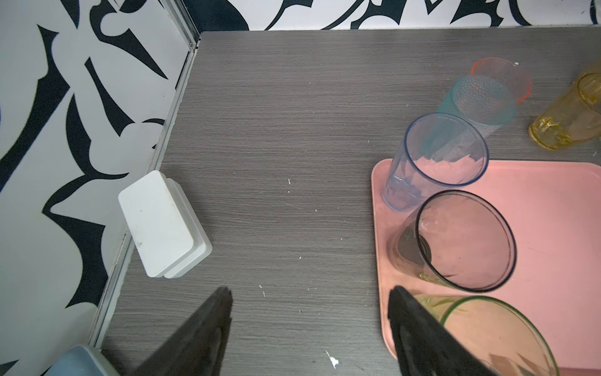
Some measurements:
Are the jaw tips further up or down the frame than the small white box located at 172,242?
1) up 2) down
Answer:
2
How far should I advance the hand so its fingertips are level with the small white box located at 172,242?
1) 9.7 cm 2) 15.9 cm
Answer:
2
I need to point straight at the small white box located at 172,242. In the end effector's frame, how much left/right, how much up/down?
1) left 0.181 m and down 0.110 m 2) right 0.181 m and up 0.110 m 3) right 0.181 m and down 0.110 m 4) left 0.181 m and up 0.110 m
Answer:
1
